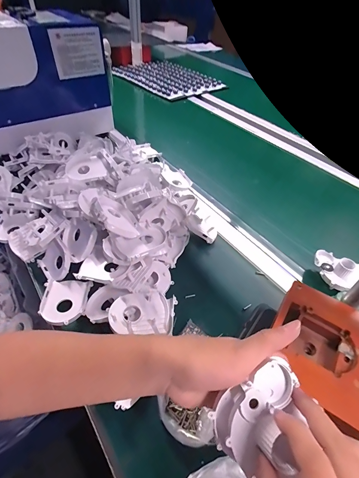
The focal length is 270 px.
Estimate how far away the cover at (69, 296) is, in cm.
41.7
